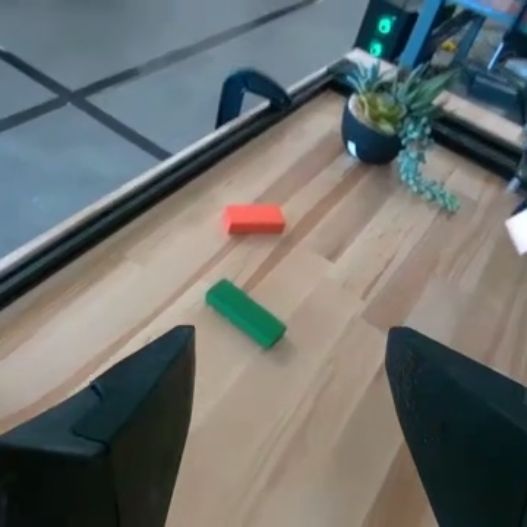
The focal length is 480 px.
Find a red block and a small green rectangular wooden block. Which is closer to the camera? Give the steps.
Red block: at (255, 218), depth ≈ 49.7 cm
Small green rectangular wooden block: at (255, 321), depth ≈ 41.4 cm
Comparison: 41.4 < 49.7
Closer: small green rectangular wooden block
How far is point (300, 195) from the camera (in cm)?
56.3
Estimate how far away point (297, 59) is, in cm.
284.1
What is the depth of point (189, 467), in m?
0.335
